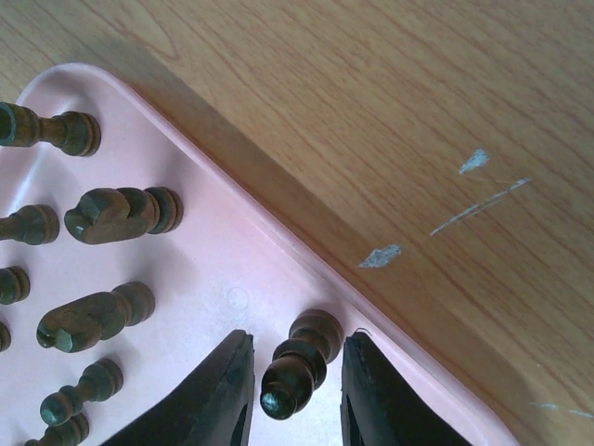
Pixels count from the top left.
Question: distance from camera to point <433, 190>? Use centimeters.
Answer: About 10.7 cm from the camera.

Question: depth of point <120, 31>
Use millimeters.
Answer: Around 134 mm.

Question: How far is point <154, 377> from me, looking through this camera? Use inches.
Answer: About 5.7 in from the camera.

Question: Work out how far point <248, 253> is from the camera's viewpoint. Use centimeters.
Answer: The camera is 12.5 cm from point <248, 253>.

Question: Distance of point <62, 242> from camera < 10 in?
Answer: yes

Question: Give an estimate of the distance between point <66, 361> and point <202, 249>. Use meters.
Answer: Around 0.090 m.

